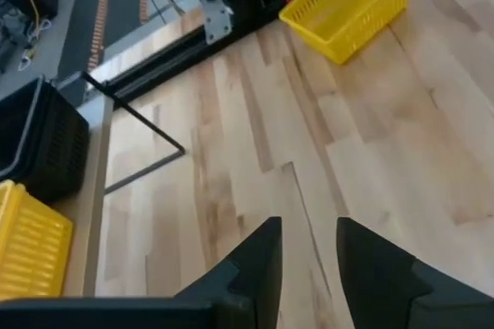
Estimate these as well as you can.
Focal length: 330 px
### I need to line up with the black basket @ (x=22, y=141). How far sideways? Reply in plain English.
Centering the tool tip on the black basket @ (x=22, y=141) calls for a sideways translation of 22.0 centimetres to the left.

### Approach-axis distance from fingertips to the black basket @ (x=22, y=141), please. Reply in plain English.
Ignoring sideways offset, the black basket @ (x=22, y=141) is ahead of the fingertips along the gripper's axis by 15.7 centimetres.

